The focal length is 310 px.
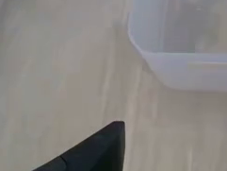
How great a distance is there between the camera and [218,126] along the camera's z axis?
251mm

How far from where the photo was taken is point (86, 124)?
0.936 feet

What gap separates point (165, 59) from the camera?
207 mm

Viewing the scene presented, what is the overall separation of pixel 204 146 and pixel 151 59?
0.092m

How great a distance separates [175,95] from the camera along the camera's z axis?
27.2 cm

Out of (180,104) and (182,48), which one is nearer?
(180,104)

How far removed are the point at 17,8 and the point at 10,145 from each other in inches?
6.29

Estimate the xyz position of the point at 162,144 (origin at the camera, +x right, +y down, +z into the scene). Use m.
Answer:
(0.042, 0.050, 0.259)

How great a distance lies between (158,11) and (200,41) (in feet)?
0.183

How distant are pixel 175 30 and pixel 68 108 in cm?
12.9

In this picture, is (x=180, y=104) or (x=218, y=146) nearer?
(x=218, y=146)

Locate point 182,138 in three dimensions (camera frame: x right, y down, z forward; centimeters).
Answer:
(5.9, 4.5, 25.6)

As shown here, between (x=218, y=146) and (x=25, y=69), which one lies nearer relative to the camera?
(x=218, y=146)

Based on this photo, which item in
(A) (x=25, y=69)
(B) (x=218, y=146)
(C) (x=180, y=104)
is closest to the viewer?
(B) (x=218, y=146)

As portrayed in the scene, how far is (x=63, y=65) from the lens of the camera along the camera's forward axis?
1.041 ft

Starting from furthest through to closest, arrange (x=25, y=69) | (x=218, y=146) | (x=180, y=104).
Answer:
1. (x=25, y=69)
2. (x=180, y=104)
3. (x=218, y=146)

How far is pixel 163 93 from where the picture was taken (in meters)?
0.276

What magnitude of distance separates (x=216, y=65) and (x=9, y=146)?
0.203 m

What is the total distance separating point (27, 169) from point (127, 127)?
0.097m

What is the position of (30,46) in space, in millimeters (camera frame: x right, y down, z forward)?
(-88, -42, 338)

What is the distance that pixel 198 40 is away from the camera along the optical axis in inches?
11.32

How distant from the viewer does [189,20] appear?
0.979 ft

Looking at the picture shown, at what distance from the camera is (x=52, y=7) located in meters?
0.353
